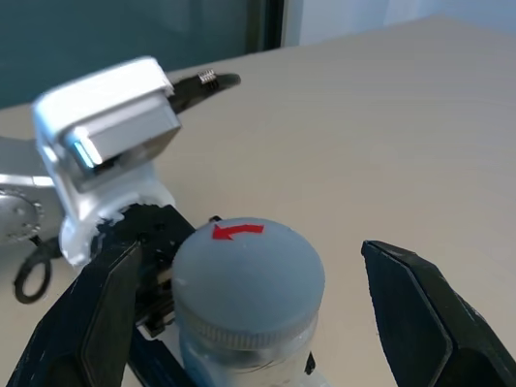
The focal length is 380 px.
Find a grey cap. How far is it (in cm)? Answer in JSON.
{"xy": [249, 276], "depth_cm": 12.6}
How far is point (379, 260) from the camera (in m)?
0.115
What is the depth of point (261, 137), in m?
0.576
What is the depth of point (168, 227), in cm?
18.8
